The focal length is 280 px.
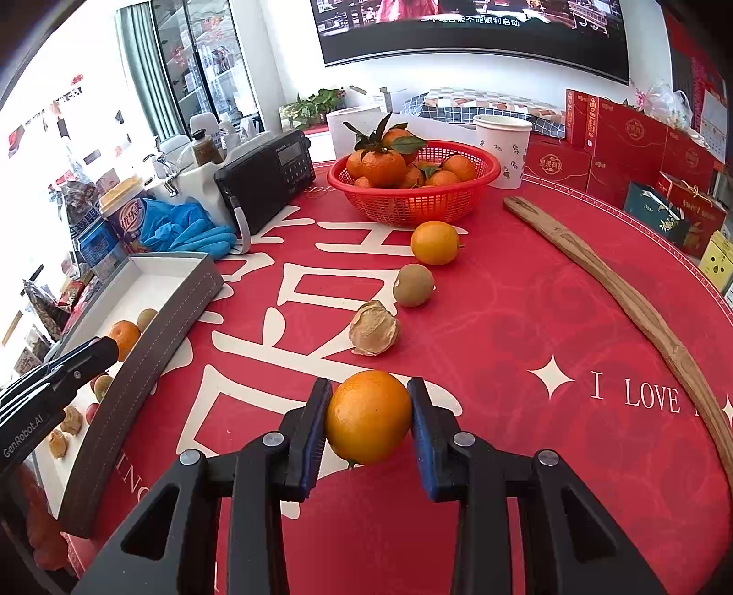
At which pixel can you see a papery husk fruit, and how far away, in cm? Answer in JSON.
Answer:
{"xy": [374, 328], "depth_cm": 15.1}

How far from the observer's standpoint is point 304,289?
0.217 m

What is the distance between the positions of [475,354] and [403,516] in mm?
96

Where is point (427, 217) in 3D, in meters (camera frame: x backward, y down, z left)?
(-0.225, -0.081, -0.049)

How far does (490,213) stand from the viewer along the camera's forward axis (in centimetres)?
25.3

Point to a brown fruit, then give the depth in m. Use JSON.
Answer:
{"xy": [413, 285], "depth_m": 0.171}

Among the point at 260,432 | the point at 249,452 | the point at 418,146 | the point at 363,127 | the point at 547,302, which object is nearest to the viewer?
the point at 249,452

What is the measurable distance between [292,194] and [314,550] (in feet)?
1.219

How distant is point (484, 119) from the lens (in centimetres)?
26.3

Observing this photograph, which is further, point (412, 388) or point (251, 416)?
point (251, 416)

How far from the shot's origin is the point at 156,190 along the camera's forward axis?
0.283m

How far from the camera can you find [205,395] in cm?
16.2

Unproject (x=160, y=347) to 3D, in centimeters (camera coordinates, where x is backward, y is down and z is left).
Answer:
(-17.6, 2.7, 16.3)

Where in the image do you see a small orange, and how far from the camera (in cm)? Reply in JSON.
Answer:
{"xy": [369, 417], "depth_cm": 9.3}

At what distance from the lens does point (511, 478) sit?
0.062 metres

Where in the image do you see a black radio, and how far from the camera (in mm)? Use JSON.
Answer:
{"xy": [266, 179], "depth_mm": 290}

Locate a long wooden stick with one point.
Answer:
(642, 311)

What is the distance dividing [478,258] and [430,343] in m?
0.090

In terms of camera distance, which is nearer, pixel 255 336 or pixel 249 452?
pixel 249 452

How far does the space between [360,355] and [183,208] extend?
298 millimetres

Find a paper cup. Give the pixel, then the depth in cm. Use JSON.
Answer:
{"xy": [502, 151], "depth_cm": 25.1}

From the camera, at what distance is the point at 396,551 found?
91 millimetres

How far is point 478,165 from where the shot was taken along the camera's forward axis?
10.20 inches
